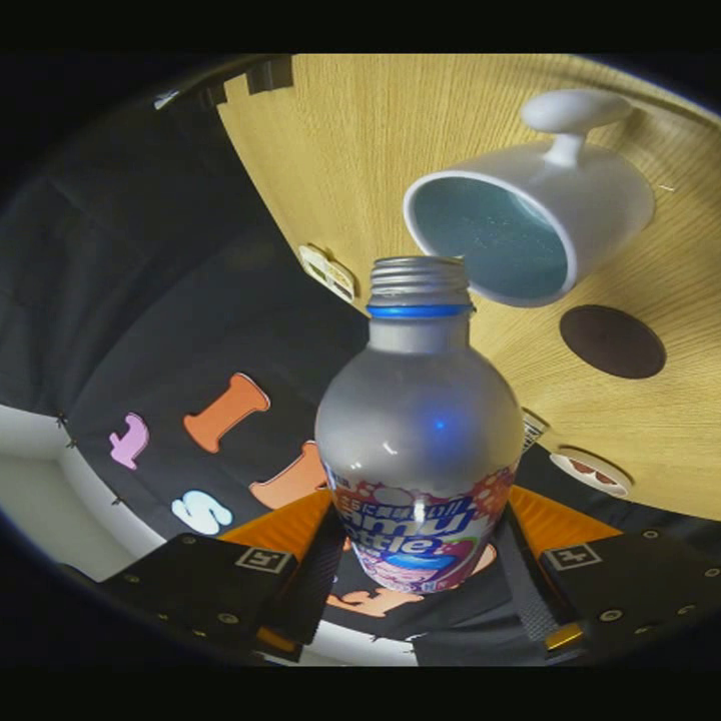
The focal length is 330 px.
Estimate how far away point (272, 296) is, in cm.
63.8
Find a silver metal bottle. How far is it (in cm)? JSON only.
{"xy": [421, 434], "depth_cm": 8.0}
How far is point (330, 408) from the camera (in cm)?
9.1
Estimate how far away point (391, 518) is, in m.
0.09
